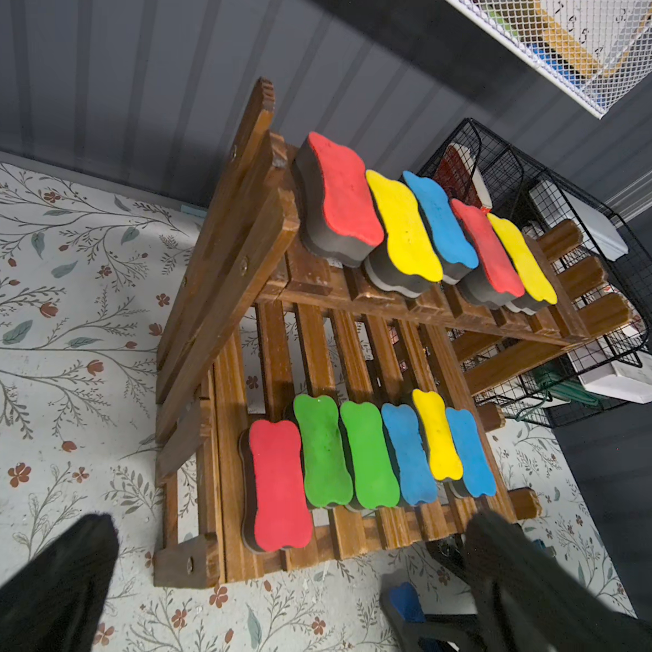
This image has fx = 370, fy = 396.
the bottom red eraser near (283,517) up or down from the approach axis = down
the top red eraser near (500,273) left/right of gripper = right
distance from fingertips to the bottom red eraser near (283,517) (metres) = 0.131
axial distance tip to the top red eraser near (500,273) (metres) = 0.152
